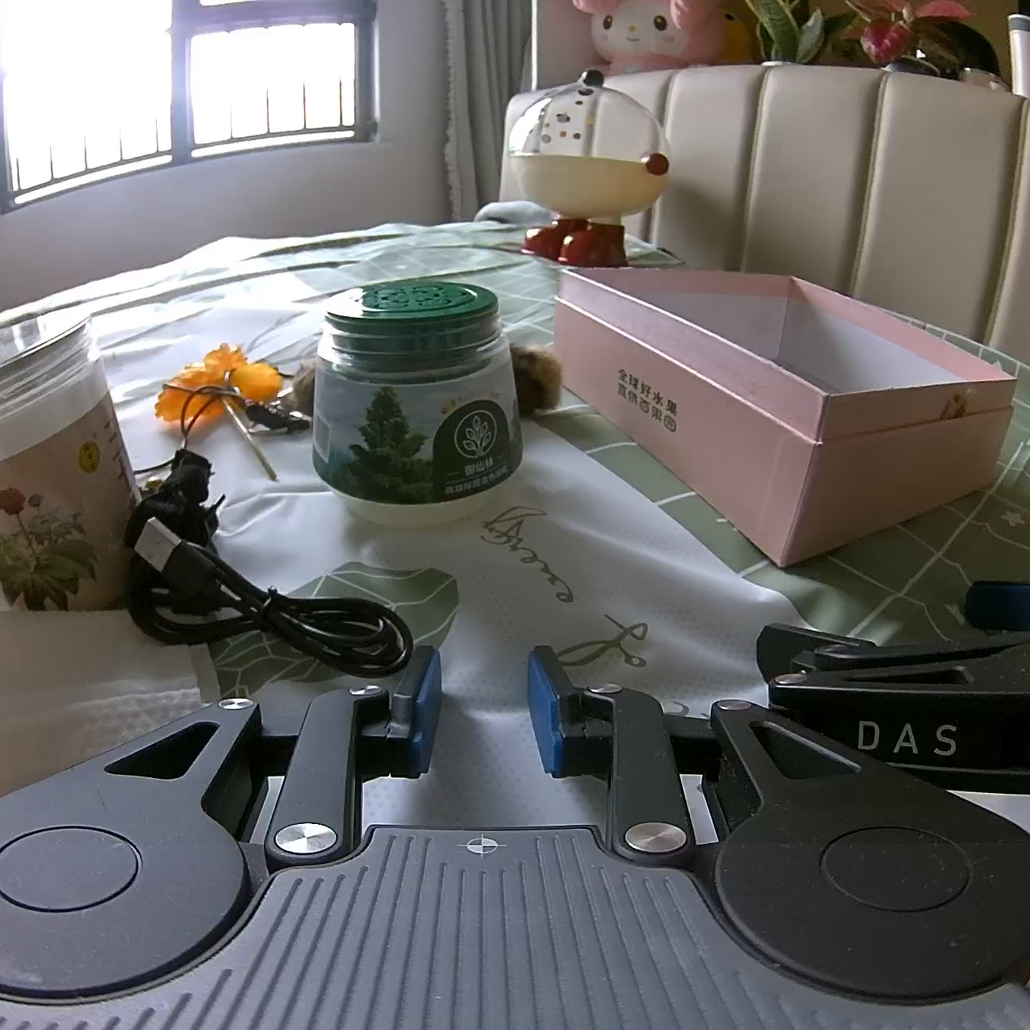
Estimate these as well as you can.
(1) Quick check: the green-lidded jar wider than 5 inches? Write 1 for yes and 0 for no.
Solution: 0
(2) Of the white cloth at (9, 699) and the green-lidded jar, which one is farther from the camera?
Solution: The green-lidded jar
